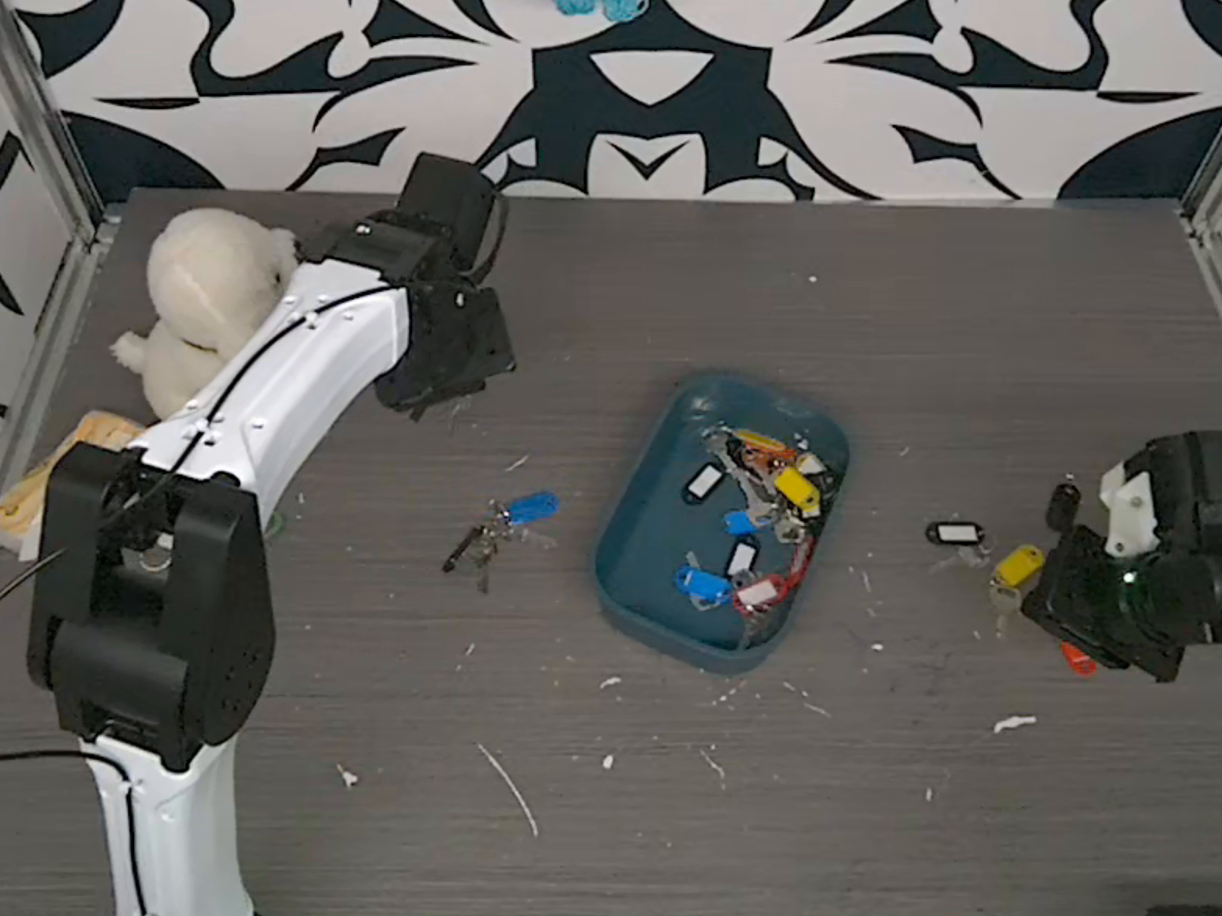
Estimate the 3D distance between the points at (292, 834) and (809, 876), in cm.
36.8
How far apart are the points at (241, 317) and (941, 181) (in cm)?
73.5
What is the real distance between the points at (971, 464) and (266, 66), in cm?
74.4
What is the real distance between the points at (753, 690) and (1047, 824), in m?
0.226
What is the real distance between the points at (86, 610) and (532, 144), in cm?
77.5
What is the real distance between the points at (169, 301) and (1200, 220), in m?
1.039
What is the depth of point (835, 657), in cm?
92.4
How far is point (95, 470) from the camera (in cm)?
51.7
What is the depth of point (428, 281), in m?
0.678
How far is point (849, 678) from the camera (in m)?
0.917
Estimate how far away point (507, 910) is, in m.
0.812
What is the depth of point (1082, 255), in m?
1.238
